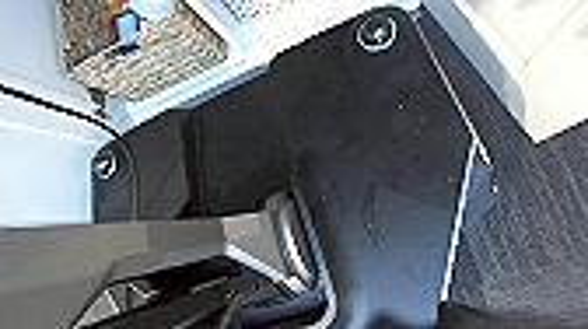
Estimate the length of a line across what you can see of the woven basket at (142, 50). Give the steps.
Physical size ≈ 36.7 cm
Edge pixels: (64, 50), (225, 50)
Apparent size = 225 − 64 = 161 px
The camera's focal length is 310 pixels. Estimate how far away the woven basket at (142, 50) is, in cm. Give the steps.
Distance = focal length × physical size ÷ apparent size = 310 × 36.7 ÷ 161 = 70.7 cm
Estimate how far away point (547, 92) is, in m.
0.45
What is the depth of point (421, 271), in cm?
36.3
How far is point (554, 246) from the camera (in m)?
0.56
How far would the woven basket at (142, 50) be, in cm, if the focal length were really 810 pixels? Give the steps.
Distance = focal length × physical size ÷ apparent size = 810 × 36.7 ÷ 161 = 184.6 cm
